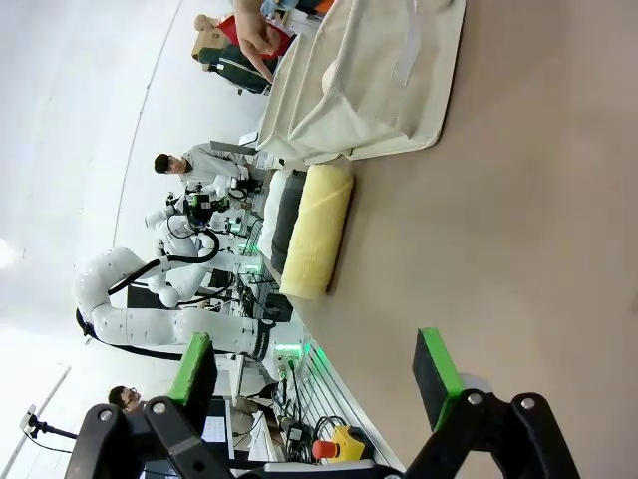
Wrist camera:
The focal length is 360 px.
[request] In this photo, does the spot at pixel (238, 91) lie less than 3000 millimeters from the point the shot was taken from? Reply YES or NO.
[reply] NO
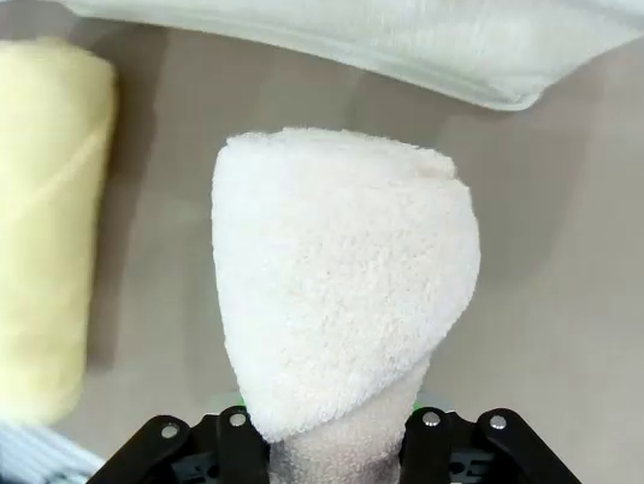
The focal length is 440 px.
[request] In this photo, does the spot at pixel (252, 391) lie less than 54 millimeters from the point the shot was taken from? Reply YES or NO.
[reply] NO
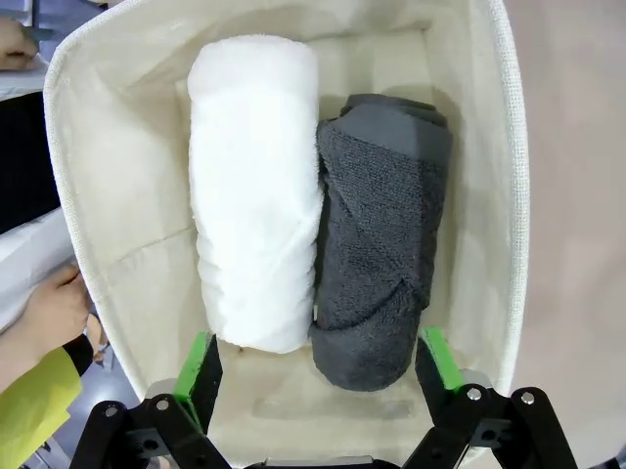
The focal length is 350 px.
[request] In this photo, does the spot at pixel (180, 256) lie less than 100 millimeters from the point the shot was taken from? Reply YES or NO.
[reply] NO
